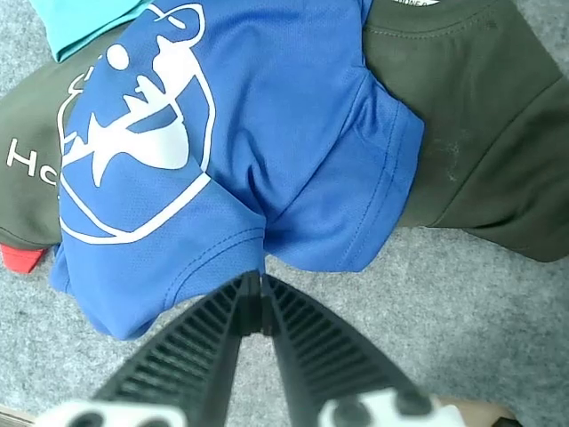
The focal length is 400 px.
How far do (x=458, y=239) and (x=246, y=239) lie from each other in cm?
12.9

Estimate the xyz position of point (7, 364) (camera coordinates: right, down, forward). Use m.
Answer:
(-0.216, 0.117, 0.313)

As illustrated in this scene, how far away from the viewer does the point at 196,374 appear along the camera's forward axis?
86 mm

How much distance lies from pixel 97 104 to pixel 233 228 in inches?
3.61

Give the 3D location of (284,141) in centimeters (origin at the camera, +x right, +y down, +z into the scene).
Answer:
(0.1, -4.0, 21.8)

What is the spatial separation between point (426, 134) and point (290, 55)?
87 mm

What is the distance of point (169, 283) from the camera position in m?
0.19

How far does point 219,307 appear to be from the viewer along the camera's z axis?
11.1 centimetres

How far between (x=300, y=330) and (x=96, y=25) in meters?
0.24

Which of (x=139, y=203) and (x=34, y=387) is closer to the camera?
(x=139, y=203)

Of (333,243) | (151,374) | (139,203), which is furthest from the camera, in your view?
(333,243)

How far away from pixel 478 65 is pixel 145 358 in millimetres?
224

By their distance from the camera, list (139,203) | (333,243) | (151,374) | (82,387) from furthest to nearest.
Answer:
(82,387) → (333,243) → (139,203) → (151,374)

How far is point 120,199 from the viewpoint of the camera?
19.7 centimetres

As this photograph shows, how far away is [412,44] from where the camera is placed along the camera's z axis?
227 mm

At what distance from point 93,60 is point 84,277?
127 mm

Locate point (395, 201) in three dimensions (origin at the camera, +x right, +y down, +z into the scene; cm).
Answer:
(6.4, -0.7, 22.7)

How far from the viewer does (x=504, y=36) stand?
0.22 metres

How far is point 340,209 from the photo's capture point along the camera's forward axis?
0.23 m

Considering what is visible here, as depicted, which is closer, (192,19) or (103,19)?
(192,19)

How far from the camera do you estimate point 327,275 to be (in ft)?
0.85

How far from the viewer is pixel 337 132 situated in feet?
0.71

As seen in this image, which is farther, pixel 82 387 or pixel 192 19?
pixel 82 387
